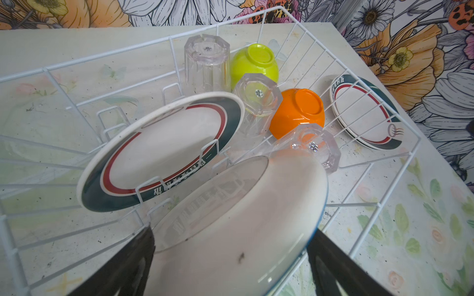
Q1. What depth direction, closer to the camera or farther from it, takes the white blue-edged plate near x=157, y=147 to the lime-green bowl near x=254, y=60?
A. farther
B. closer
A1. A.

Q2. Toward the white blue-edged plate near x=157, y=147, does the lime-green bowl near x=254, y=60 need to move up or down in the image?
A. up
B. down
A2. B.

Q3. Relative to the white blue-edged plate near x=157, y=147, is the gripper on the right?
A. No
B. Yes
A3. B.

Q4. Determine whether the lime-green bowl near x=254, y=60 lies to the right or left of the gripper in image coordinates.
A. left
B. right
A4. B.

